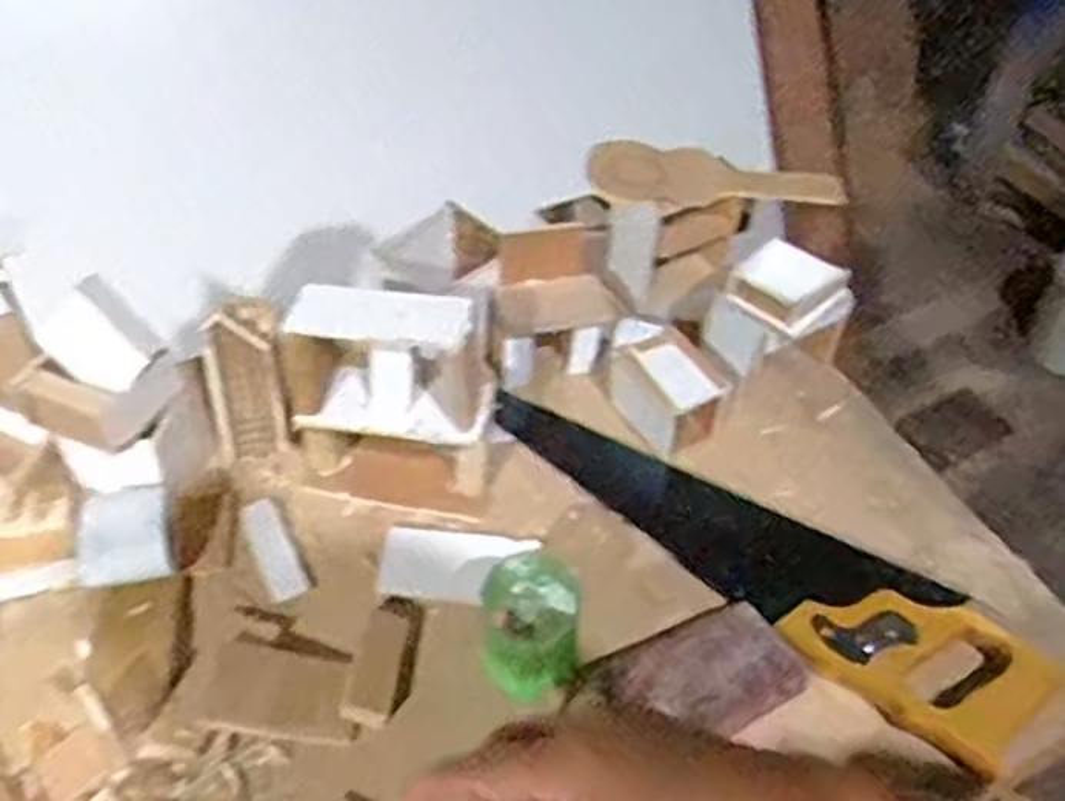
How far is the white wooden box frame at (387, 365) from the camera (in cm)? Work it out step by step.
Edges: (280, 335), (487, 335)
True span ~ 13.1 cm
Span in the image = 487 - 280 = 207 px
Focal length ~ 1010 px
Depth = focal length * true span / span in the image = 1010 * 13.1 / 207 = 63.9 cm
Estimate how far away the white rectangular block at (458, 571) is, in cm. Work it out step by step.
Edges: (388, 531), (540, 546)
True span ~ 10.0 cm
Span in the image = sqrt((540 - 388)**2 + (546 - 531)**2) = 153 px
Depth = focal length * true span / span in the image = 1010 * 10.0 / 153 = 66.0 cm
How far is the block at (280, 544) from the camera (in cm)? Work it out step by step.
Edges: (253, 501), (295, 599)
True span ~ 7.0 cm
Span in the image = sqrt((295 - 253)**2 + (599 - 501)**2) = 107 px
Depth = focal length * true span / span in the image = 1010 * 7.0 / 107 = 66.1 cm
